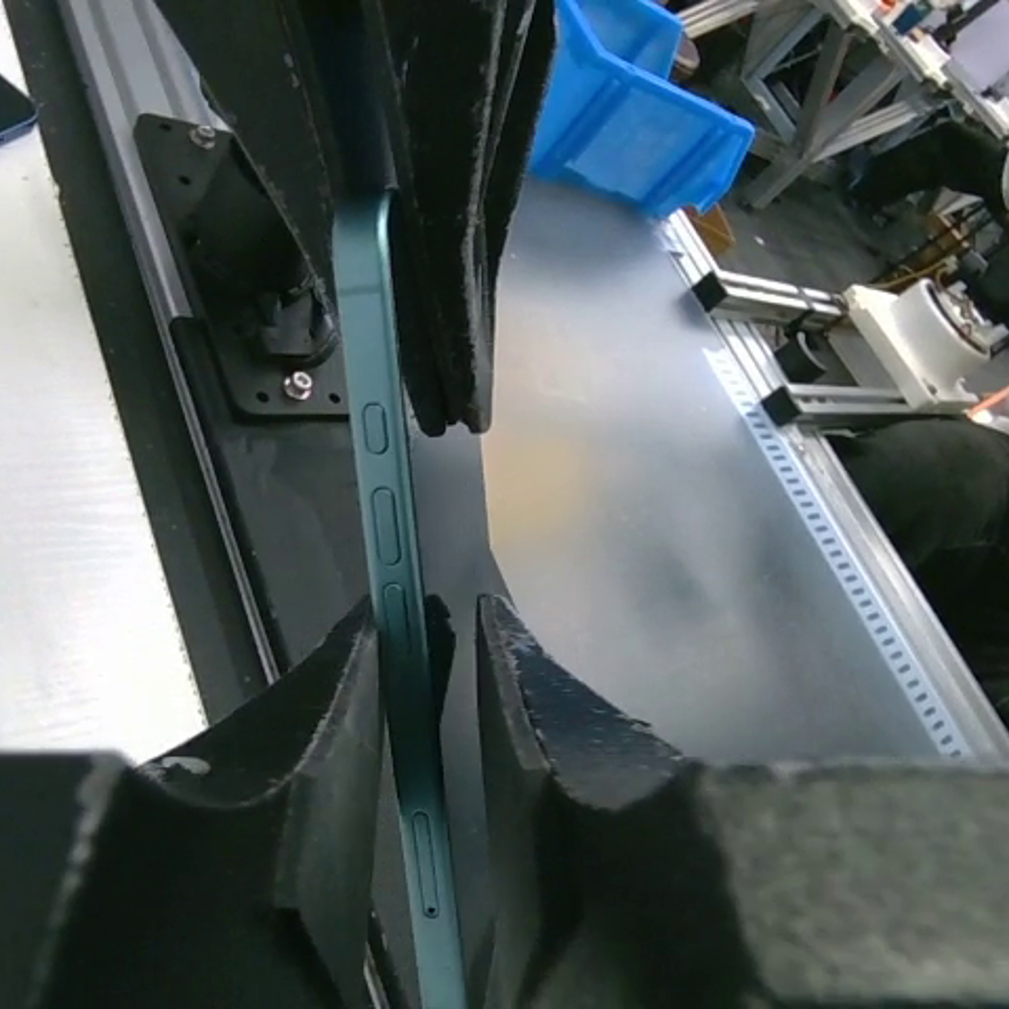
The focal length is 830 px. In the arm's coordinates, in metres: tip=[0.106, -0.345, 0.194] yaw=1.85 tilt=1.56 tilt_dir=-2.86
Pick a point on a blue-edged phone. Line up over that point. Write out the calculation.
Blue-edged phone: pixel (362, 268)
Spot straight below the gripper: (127, 860)
Offset right in the image ~ -0.040 m, after correcting for the viewing angle (in raw pixels, the point is right of the landing spot)
Offset up in the image ~ 0.019 m
Image right, in the arm's axes = (cos(yaw), sin(yaw)) = (cos(1.85), sin(1.85)) = (-0.276, 0.961)
Image up, in the arm's axes = (-sin(yaw), cos(yaw)) = (-0.961, -0.276)
Move = offset right * image right + offset up * image up = -0.040 * (-0.276, 0.961) + 0.019 * (-0.961, -0.276) = (-0.007, -0.044) m
New position = tip + move = (0.106, -0.345) + (-0.007, -0.044) = (0.099, -0.389) m
Length of the move = sqrt((-0.007)**2 + (-0.044)**2) = 0.045 m
Lined up before the move (within 0.02 m)? 0.045 >= 0.02, so no
